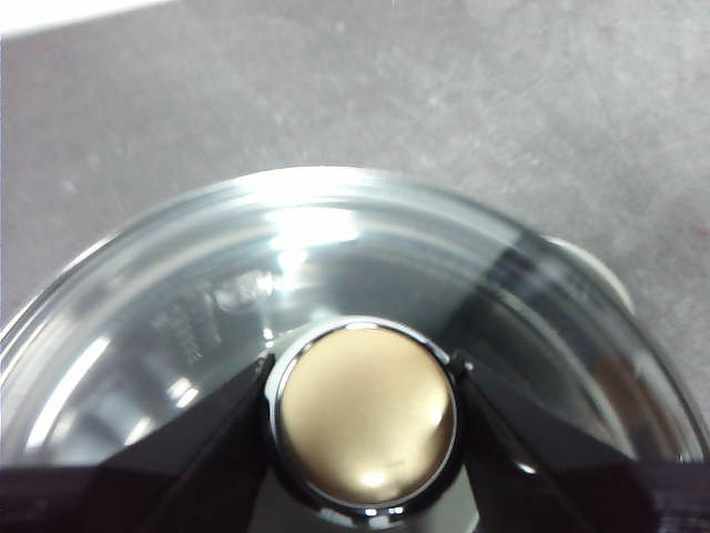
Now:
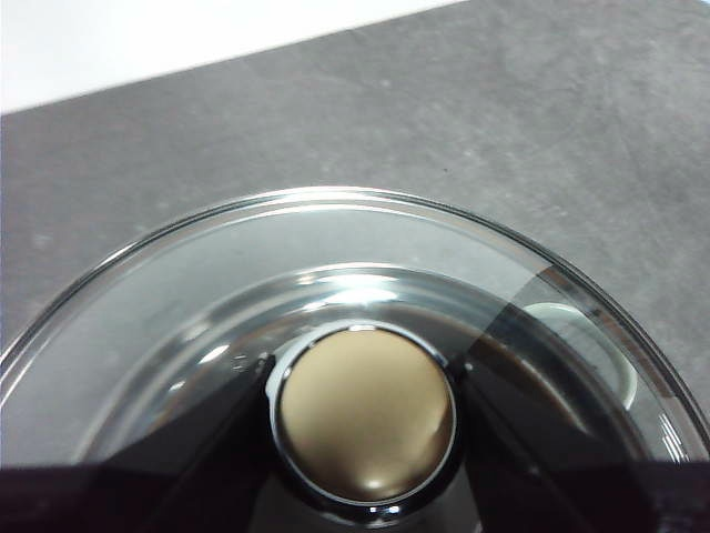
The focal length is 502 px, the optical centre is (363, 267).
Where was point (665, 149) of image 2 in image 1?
[634, 95]
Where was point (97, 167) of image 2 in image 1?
[13, 120]
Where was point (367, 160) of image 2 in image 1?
[324, 108]
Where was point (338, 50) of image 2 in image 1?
out of view
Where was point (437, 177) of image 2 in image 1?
[401, 125]
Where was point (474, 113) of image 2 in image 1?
[437, 59]
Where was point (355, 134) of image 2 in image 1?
[310, 81]
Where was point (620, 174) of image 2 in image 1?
[591, 121]
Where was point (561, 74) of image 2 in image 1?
[526, 20]
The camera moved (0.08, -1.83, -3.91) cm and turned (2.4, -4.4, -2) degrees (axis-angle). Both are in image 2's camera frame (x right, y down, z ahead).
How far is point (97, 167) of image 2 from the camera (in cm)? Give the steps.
Match in image 1: (13, 120)
Lens distortion: small
Corrected for the turn = (13, 120) rotated by (-2.4, 4.4, 2) degrees = (76, 138)
Shift in y = 138 − 167 = -29 px
Pixels from centre = 138 − 267 = -129 px
Depth = (focal length × move down − pixels from centre × move ahead) ÷ shift = (502 × (-1.83) − (-129) × (-3.91)) ÷ (-29) = (-918.66 − 504.39) ÷ (-29) = -1423.05 ÷ (-29) = 49.1 cm
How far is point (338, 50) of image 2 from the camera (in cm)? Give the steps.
Match in image 1: out of view, so can't triangulate
Estimated depth ≈ 63.5 cm
